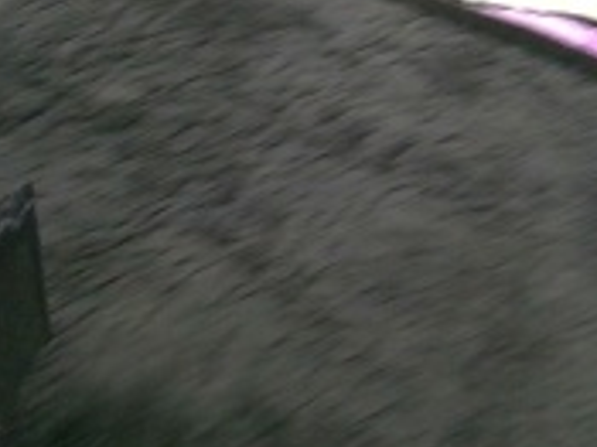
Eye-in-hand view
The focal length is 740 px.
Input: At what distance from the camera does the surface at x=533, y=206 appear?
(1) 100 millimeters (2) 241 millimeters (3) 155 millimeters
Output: 3
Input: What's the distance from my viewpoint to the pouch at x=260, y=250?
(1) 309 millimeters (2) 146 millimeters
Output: 2
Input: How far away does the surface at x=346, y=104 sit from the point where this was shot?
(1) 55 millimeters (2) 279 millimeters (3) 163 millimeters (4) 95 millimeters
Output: 3
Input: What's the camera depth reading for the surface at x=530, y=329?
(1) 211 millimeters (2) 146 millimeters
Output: 2
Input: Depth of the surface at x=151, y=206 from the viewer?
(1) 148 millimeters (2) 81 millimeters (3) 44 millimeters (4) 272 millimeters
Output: 1
